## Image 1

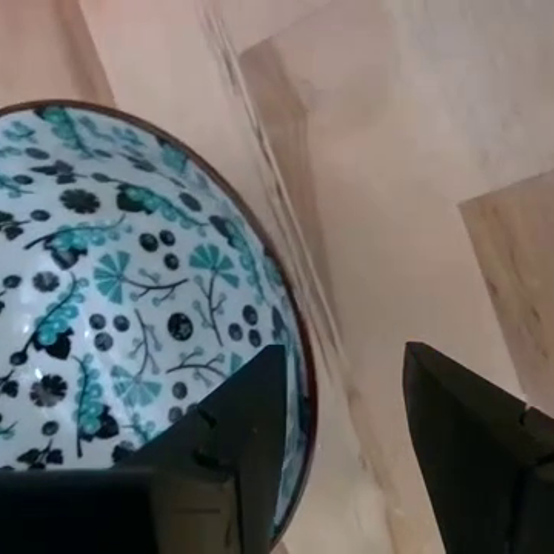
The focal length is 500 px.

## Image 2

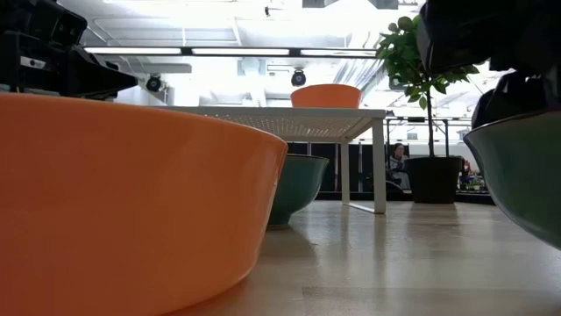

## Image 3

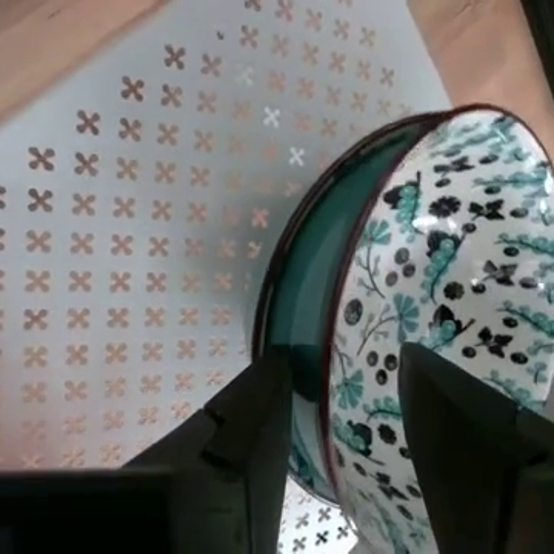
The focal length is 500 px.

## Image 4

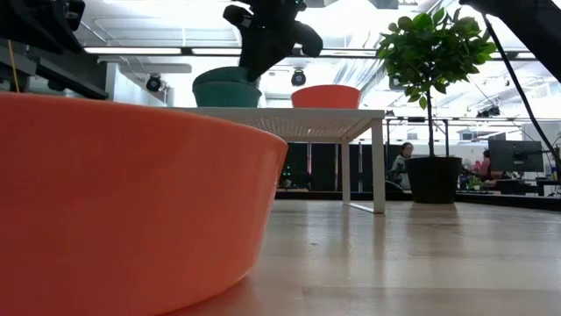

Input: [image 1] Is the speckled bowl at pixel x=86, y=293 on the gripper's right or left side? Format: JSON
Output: {"value": "left"}
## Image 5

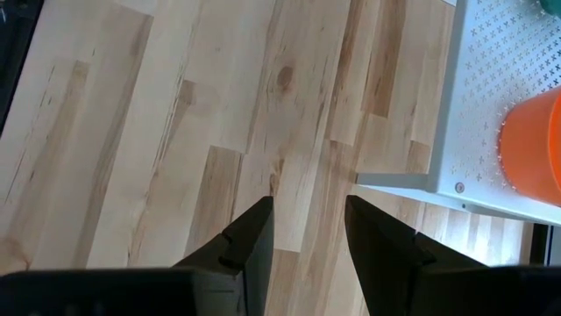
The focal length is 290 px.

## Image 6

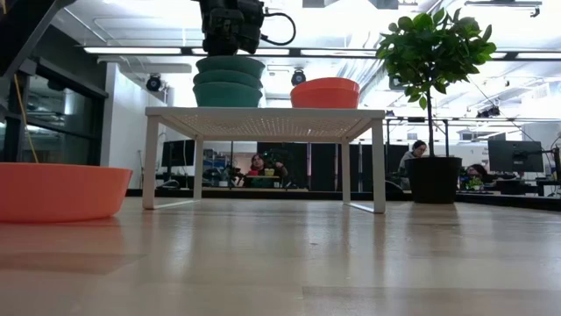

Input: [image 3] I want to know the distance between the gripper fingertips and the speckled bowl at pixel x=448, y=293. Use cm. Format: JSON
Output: {"value_cm": 8.1}
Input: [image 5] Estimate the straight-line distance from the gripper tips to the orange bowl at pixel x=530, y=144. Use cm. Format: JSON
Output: {"value_cm": 22.6}
